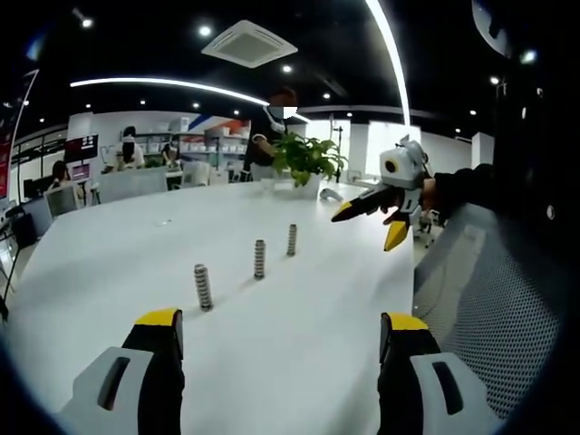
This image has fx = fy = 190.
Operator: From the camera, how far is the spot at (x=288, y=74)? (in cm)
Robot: Approximately 297.2 cm.
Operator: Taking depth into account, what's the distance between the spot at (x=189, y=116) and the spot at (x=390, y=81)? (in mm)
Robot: ~4448 mm
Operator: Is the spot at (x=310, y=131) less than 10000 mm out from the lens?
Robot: Yes.
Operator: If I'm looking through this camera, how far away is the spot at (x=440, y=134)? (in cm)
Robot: It's about 306.4 cm away.
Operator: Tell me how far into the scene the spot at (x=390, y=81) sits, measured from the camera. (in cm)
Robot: 250.0 cm, roughly.
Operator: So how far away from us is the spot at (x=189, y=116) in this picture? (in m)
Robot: Somewhere near 3.632 m.
